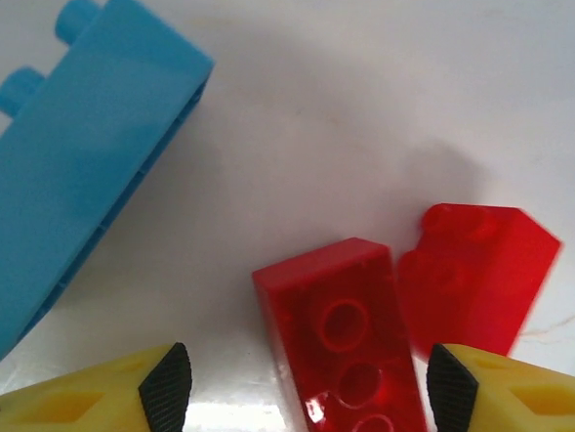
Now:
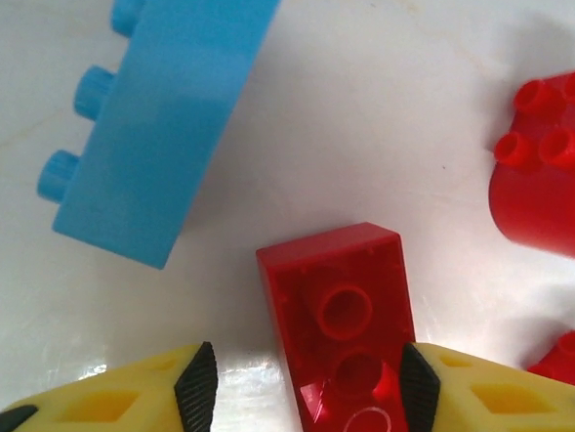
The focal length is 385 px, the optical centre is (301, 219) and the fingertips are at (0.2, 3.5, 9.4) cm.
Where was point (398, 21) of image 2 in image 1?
[319, 129]
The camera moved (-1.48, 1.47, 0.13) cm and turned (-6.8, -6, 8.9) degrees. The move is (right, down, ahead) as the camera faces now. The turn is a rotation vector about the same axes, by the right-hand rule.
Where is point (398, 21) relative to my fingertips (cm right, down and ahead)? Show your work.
In image 1: (319, 129)
Lens distortion: small
With the camera's turn undone = (319, 129) rotated by (6.8, 6, -8.9) degrees = (343, 73)
Shift in x = 343 - 398 = -55 px
Pixels from centre = 343 - 301 = 42 px
Depth = (focal length · move right - pixels from centre · move ahead) / shift = (385 · (-1.48) - 42 · 0.13) / (-55) = (-569.8 - 5.46) / (-55) = -575.26 / (-55) = 10.5 cm
Right of the camera = (x - centre x) · depth / focal length = (398 - 301) · 10.5 / 385 = 2.6 cm
Down from the camera = (y - centre y) · depth / focal length = (21 - 219) · 10.5 / 385 = -5.4 cm
From the fingertips = (right, down, depth) - fingertips = (2.6, -5.4, 10.5) - (0.2, 3.5, 9.4) = (2.4, -8.9, 1.1) cm
If I closed now, would that point be between the fingertips? no
